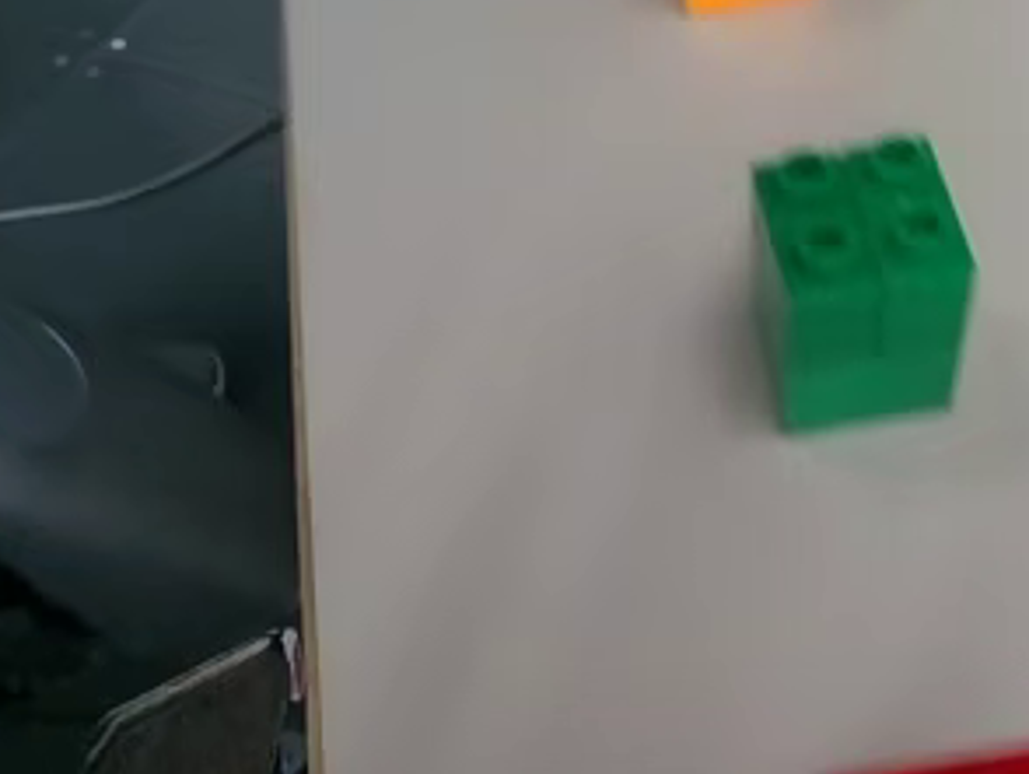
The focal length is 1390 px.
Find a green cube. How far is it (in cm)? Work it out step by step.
Pixel: (866, 250)
Endpoints: (845, 152), (886, 414)
Apparent size = sqrt((886 - 845)^2 + (414 - 152)^2) = 265 px
Real size: about 4.4 cm
Distance = focal length * real size / apparent size = 1390 * 4.4 / 265 = 23.1 cm
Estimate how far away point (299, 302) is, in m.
0.27
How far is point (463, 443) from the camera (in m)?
0.25
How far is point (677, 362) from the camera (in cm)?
25.5
